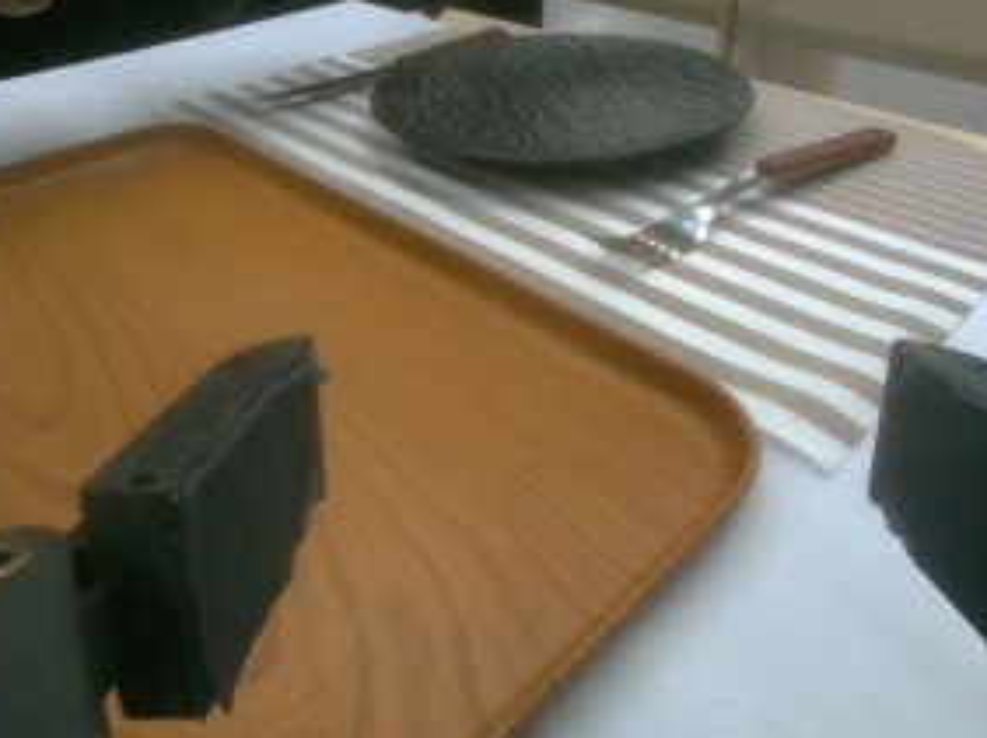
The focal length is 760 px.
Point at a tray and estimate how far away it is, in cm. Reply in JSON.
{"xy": [19, 302], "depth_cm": 28.9}
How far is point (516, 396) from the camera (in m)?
0.242
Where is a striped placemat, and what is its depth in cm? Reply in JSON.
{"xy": [852, 264], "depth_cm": 30.9}
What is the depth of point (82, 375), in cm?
25.3
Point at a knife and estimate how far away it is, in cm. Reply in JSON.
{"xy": [323, 89], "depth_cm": 49.0}
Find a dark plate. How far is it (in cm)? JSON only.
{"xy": [537, 99], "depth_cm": 44.1}
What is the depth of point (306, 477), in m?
0.090
